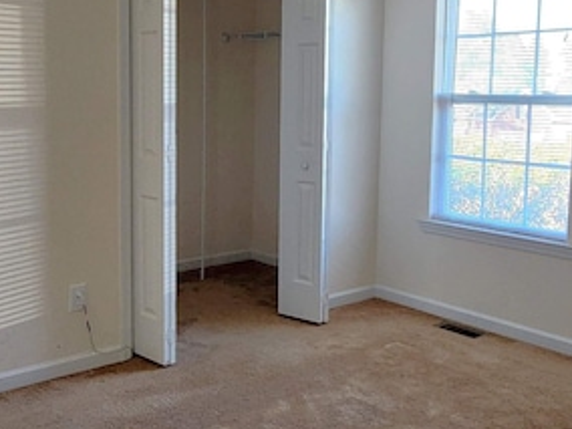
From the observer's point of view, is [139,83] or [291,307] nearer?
[139,83]

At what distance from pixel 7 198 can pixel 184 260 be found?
2448mm

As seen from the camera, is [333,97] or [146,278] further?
[333,97]

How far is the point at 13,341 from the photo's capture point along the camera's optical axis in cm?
334

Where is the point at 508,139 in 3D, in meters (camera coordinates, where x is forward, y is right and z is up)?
(4.10, 1.29, 0.44)

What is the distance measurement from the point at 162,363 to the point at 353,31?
238cm

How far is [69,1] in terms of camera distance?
331 centimetres

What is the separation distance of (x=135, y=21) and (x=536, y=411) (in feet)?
8.61

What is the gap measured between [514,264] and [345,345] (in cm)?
108

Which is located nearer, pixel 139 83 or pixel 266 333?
pixel 139 83

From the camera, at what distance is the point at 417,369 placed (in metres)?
3.64

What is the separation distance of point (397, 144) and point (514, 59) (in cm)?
96

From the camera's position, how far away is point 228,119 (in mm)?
5727

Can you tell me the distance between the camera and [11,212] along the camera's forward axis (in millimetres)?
3259

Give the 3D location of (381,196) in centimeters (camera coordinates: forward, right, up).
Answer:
(482, 65, 13)

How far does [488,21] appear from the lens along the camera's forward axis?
4153 mm

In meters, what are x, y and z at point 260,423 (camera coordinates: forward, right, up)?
(3.02, -0.11, -0.86)

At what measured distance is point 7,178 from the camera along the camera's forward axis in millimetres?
3225

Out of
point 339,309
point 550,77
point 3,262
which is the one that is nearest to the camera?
point 3,262

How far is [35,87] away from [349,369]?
80.5 inches

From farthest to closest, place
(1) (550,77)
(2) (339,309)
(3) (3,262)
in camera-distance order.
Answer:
(2) (339,309) → (1) (550,77) → (3) (3,262)

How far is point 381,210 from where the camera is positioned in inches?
190

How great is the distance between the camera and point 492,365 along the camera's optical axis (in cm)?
372
